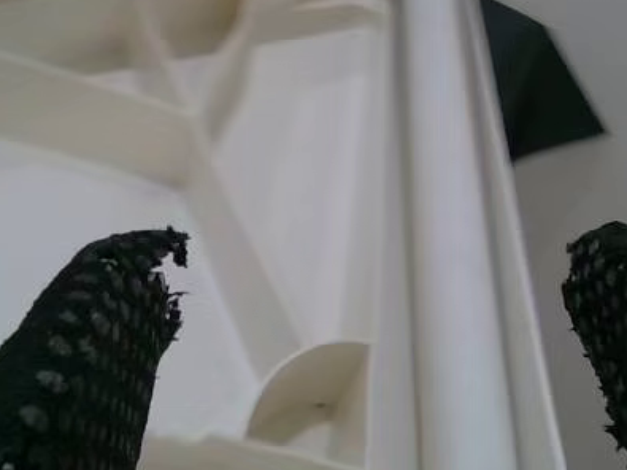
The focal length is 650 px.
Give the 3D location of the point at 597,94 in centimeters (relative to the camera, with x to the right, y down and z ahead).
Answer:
(23.0, -11.4, 51.4)

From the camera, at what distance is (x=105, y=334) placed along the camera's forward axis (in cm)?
7.4

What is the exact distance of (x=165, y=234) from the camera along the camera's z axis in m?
0.102

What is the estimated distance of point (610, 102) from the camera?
1.688 feet

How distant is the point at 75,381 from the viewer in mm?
66

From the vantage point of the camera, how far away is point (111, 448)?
7.1 cm

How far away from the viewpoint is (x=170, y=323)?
0.101 meters

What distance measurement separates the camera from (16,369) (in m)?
0.064

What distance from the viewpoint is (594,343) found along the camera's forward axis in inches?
3.62

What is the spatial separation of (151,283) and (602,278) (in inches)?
2.48

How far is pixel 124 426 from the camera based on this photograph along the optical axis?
0.248 feet

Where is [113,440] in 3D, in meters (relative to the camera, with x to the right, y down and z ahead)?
(-0.022, 0.023, 0.072)

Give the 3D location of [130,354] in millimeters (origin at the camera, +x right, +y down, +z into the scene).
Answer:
(-23, 15, 81)
